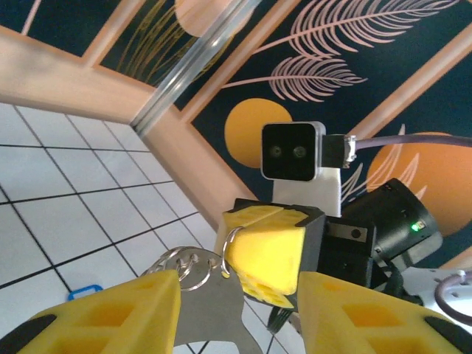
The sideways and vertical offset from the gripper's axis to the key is 0.5 inches left and 1.5 inches down.
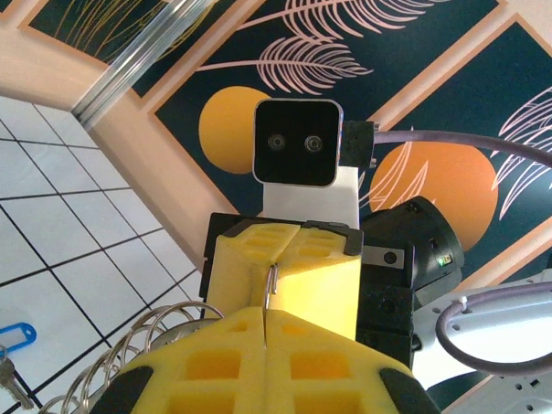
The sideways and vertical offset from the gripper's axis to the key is 8.1 inches left and 7.1 inches down.
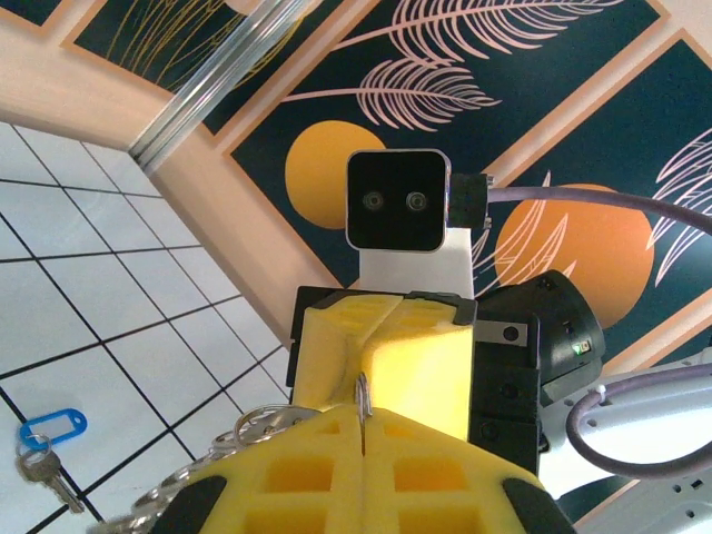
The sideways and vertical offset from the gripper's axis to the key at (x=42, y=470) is 8.1 inches left and 6.7 inches down.
